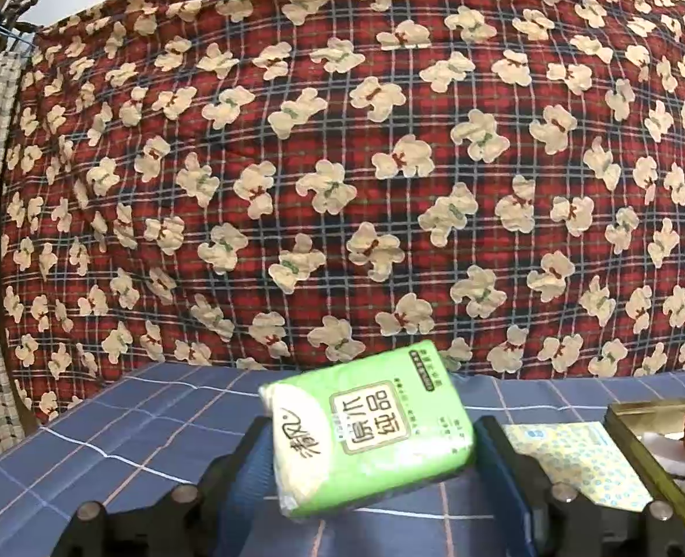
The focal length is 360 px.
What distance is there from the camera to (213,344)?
534mm

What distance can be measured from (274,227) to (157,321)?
0.275 m

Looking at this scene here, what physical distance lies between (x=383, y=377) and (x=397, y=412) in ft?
0.045

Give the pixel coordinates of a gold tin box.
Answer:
[671,492]

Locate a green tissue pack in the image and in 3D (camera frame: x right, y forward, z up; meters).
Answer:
[379,440], at (0.011, 0.103, -0.050)

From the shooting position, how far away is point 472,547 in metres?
0.171

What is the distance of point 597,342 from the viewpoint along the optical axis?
17.47 inches

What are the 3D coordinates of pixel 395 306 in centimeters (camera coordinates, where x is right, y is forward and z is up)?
(6.9, 46.3, -3.6)

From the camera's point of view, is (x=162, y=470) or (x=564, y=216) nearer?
(x=162, y=470)

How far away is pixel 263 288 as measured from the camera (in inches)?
18.87

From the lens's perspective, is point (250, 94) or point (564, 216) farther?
point (250, 94)

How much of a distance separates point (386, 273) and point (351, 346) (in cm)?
11.2

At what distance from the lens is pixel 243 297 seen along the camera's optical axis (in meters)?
0.488

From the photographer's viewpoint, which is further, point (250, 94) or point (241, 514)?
point (250, 94)

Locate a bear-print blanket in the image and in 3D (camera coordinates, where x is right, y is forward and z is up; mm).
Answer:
[385,165], at (52, 433, 143)

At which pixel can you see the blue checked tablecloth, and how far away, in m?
[94,486], 0.214 m

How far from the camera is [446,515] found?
0.678 ft

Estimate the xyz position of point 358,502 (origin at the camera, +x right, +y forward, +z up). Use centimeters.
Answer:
(0.4, 9.6, -7.0)

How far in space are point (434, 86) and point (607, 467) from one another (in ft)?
1.520

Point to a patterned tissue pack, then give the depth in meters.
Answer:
(578, 457), 0.178 meters

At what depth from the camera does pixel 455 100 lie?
41.3 centimetres

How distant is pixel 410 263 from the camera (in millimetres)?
453
